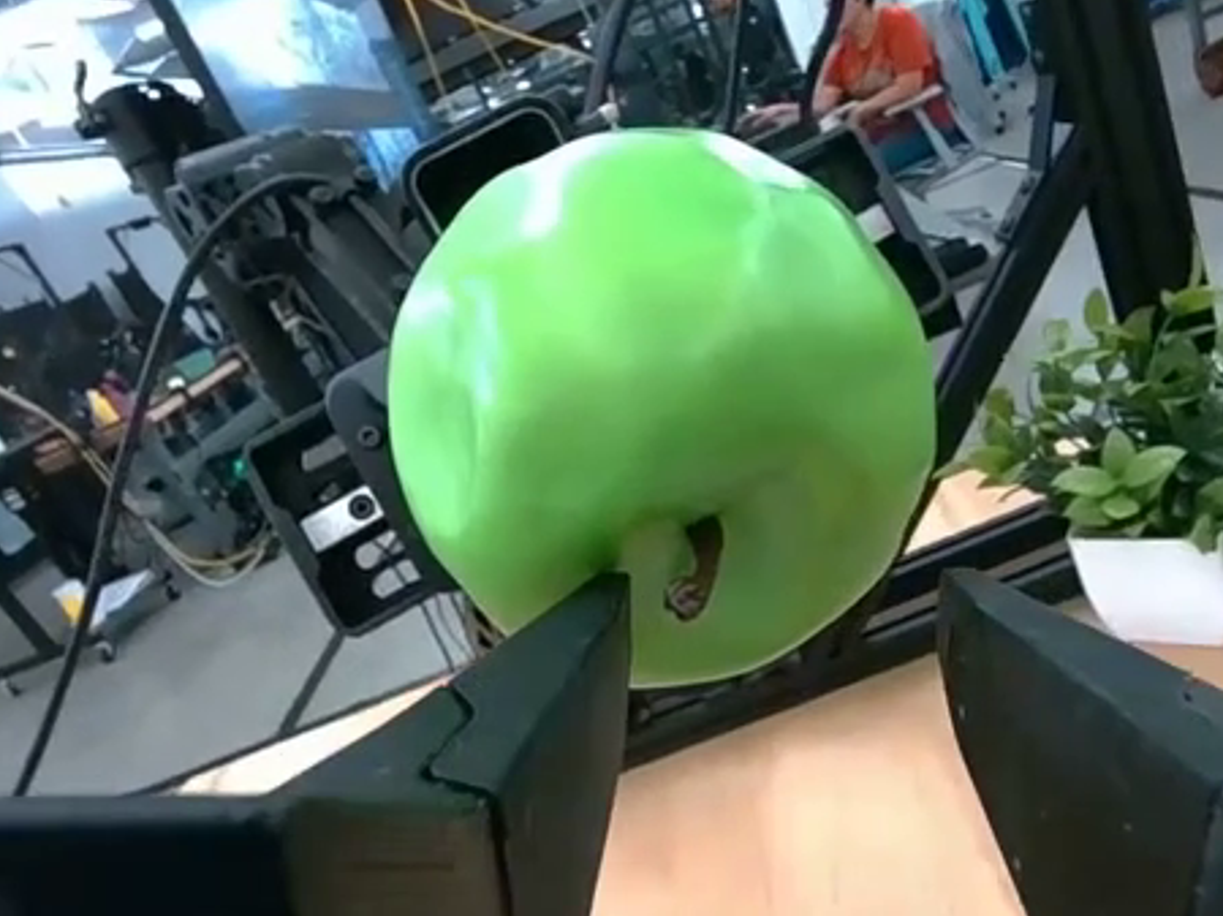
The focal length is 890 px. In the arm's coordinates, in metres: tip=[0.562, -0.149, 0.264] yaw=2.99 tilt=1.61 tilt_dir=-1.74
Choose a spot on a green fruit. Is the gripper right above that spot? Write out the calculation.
Green fruit: pixel (667, 371)
Going straight down, the gripper lands at: (781, 601)
Error right in the image ≈ 0.000 m
Error up in the image ≈ -0.004 m
Image right, in the arm's axes = (cos(yaw), sin(yaw)) = (cos(2.99), sin(2.99)) = (-0.989, 0.151)
Image up, in the arm's axes = (-sin(yaw), cos(yaw)) = (-0.151, -0.989)
Move = error right · image right + error up · image up = 0.000 · (-0.989, 0.151) + (-0.004) · (-0.151, -0.989) = (0.001, 0.004) m
New position = tip + move = (0.562, -0.149) + (0.001, 0.004) = (0.563, -0.145) m
Length of the move = √(0.001² + 0.004²) = 0.004 m
Lined up (within 0.02 m)? 0.004 < 0.02, so yes
